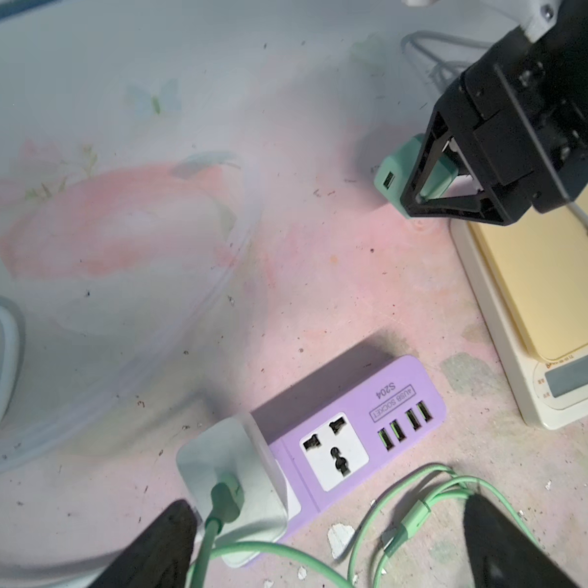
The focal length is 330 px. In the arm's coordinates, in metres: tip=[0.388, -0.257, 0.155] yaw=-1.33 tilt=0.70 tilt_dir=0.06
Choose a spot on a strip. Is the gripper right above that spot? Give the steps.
Strip: pixel (352, 432)
Going straight down, the gripper lands at: (301, 444)
Error right in the picture ≈ 0.031 m
Error up in the picture ≈ 0.006 m
Picture right, in the arm's axes = (cos(yaw), sin(yaw)) = (cos(-1.33), sin(-1.33)) = (0.238, -0.971)
Picture up, in the arm's axes = (-sin(yaw), cos(yaw)) = (0.971, 0.238)
Move = error right · picture right + error up · picture up = 0.031 · (0.238, -0.971) + 0.006 · (0.971, 0.238) = (0.013, -0.029) m
New position = tip + move = (0.388, -0.257) + (0.013, -0.029) = (0.401, -0.286) m
Distance to move = √(0.013² + (-0.029)²) = 0.032 m
Lined up (within 0.02 m)? 0.032 ≥ 0.02, so no
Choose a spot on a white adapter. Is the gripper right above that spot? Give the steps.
White adapter: pixel (254, 459)
Going straight down, the gripper lands at: (301, 444)
Error right in the picture ≈ -0.025 m
Error up in the picture ≈ 0.002 m
Picture right, in the arm's axes = (cos(yaw), sin(yaw)) = (cos(-1.33), sin(-1.33)) = (0.238, -0.971)
Picture up, in the arm's axes = (-sin(yaw), cos(yaw)) = (0.971, 0.238)
Move = error right · picture right + error up · picture up = -0.025 · (0.238, -0.971) + 0.002 · (0.971, 0.238) = (-0.004, 0.025) m
New position = tip + move = (0.388, -0.257) + (-0.004, 0.025) = (0.384, -0.232) m
Distance to move = √((-0.004)² + 0.025²) = 0.025 m
Lined up (within 0.02 m)? 0.025 ≥ 0.02, so no
